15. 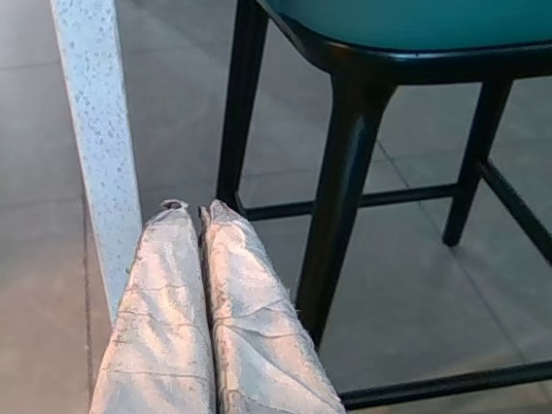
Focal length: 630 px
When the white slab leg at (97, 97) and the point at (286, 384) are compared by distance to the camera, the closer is the point at (286, 384).
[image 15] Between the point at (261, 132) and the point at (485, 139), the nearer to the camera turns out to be the point at (485, 139).
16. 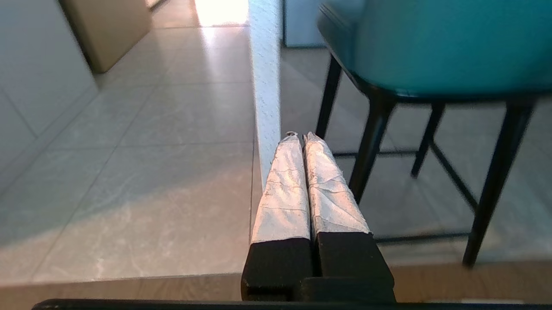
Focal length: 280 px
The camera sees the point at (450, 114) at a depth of one hundred thirty-nine centimetres.
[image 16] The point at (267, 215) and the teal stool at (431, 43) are thirty-seven centimetres apart.
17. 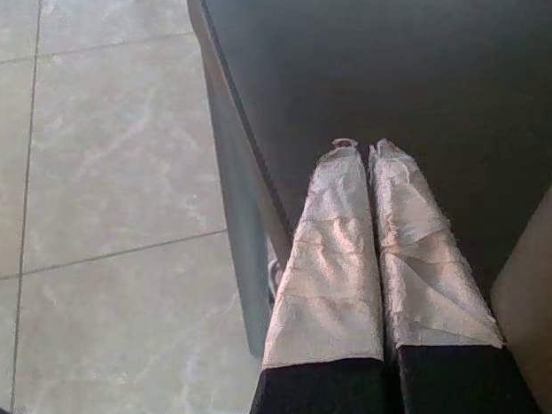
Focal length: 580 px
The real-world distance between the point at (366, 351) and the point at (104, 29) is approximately one hundred forty-six centimetres.
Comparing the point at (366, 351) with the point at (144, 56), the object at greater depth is the point at (144, 56).
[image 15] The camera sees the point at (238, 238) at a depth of eleven centimetres.
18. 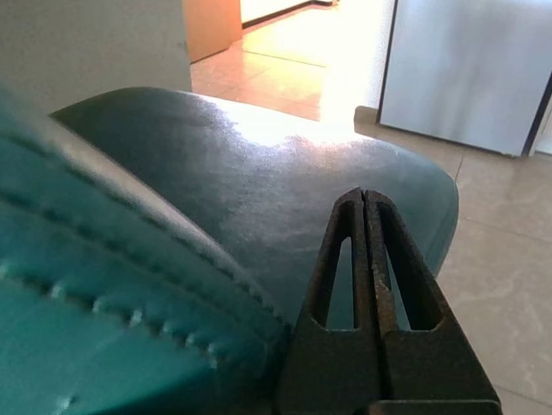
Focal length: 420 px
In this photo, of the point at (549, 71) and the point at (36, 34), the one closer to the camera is the point at (36, 34).
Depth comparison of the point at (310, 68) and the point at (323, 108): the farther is the point at (310, 68).
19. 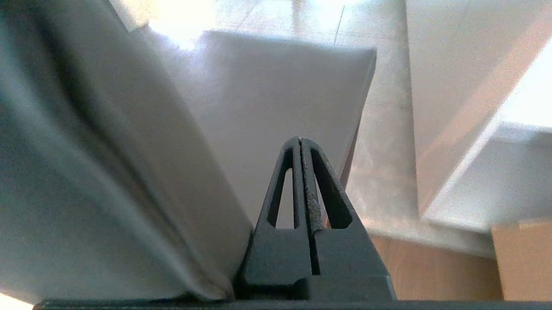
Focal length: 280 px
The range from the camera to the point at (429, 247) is seventy-eight centimetres.
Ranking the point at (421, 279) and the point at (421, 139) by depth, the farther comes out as the point at (421, 139).
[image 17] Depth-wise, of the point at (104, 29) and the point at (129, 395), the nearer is the point at (129, 395).
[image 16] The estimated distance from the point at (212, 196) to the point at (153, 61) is one hundred forty-three centimetres.
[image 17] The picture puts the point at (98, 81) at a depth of one hundred twenty-eight centimetres.
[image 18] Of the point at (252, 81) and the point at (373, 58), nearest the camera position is the point at (373, 58).
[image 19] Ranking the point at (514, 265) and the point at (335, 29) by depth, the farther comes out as the point at (335, 29).
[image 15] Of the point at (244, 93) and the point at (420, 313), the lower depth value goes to the point at (244, 93).
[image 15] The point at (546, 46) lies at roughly forty-six centimetres from the camera.
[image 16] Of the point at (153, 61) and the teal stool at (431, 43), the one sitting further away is the point at (153, 61).
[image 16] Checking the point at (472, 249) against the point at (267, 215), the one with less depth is the point at (267, 215).
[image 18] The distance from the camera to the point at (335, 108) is two hundred one centimetres.
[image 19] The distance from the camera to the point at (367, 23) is one hundred sixty-six centimetres.
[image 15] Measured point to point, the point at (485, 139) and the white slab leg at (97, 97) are sixty-seven centimetres apart.
